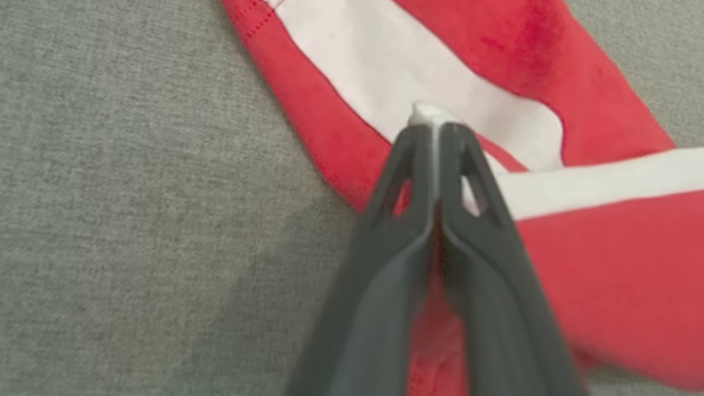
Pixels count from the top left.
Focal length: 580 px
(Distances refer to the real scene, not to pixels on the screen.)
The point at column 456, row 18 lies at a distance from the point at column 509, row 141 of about 4.5 cm.
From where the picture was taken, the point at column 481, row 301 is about 7.3 cm away.
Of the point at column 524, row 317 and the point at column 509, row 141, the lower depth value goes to the point at column 524, row 317.
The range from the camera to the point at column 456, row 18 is 18.5 cm.
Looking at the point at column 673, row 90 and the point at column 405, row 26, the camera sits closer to the point at column 405, row 26.
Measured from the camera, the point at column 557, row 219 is 16.5 cm away.
